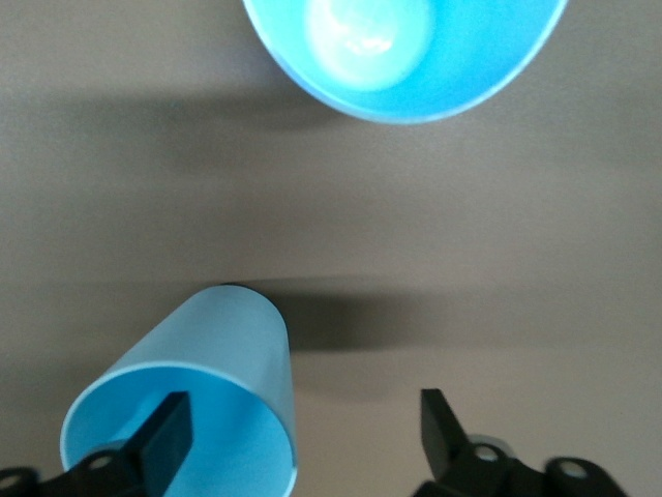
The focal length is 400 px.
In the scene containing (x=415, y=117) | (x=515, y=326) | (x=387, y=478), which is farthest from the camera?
(x=387, y=478)

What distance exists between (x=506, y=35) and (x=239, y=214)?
13.2 cm

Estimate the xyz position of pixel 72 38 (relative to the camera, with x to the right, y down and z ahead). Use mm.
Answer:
(-110, -89, 167)

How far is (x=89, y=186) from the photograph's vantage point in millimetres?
186

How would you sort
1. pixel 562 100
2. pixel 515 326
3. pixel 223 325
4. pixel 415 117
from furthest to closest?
pixel 515 326, pixel 562 100, pixel 223 325, pixel 415 117

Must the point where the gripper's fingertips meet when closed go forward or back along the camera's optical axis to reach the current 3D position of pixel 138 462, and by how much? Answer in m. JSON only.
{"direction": "back", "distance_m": 0.052}

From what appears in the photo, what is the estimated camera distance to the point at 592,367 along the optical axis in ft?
0.734

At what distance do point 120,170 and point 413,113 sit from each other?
145 mm

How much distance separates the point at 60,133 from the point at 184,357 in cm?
12.5

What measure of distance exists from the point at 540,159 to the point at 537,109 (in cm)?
2.3

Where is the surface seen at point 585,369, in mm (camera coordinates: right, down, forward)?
(142, 67, 224)

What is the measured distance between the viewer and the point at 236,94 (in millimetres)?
175

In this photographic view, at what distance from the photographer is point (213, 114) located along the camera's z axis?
0.178 metres

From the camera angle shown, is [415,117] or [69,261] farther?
[69,261]

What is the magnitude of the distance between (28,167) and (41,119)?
24 mm

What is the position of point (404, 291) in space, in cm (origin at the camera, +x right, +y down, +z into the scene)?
(3.7, 2.1, 20.7)

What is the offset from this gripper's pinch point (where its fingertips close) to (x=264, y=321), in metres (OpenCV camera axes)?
(-0.020, -0.028, 0.017)

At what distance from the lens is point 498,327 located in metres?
0.214

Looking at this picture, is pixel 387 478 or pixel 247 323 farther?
pixel 387 478

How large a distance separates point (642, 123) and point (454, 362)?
0.483 ft

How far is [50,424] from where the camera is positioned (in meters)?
0.229

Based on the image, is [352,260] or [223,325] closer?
[223,325]

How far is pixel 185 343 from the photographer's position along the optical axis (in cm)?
13.9

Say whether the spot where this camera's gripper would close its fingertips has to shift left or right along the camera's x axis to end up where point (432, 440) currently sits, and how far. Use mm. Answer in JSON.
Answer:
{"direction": "right", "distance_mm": 43}

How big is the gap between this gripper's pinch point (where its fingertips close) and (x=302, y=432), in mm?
85

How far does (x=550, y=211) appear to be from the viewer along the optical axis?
0.638 ft

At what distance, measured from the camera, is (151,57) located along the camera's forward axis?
0.557 feet
